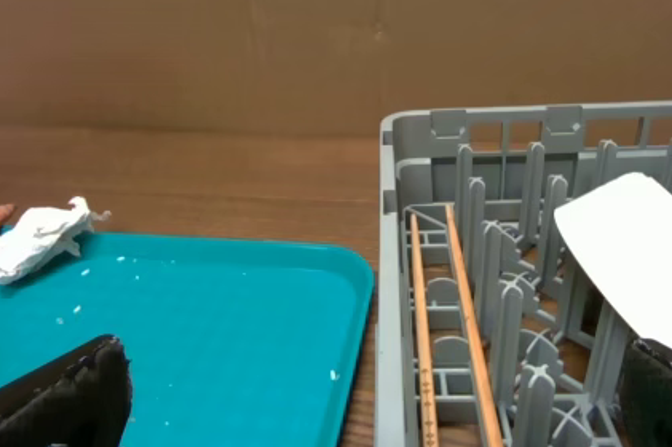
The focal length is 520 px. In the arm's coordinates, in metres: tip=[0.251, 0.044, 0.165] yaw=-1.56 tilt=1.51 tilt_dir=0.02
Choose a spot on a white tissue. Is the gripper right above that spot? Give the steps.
White tissue: pixel (7, 256)
Spot straight below the gripper: below the image
Gap right in the image ~ -0.289 m
Gap up in the image ~ 0.245 m
Image right, in the arm's axes = (cos(yaw), sin(yaw)) = (cos(-1.56), sin(-1.56)) = (0.011, -1.000)
Image up, in the arm's axes = (-sin(yaw), cos(yaw)) = (1.000, 0.011)
Move = gap right * image right + gap up * image up = -0.289 * (0.011, -1.000) + 0.245 * (1.000, 0.011) = (0.242, 0.292) m
Goal = tip + move = (0.251, 0.044) + (0.242, 0.292) = (0.493, 0.336) m
Distance to move = sqrt(0.242**2 + 0.292**2) = 0.379 m
Lined up (within 0.02 m)? 0.379 >= 0.02, so no
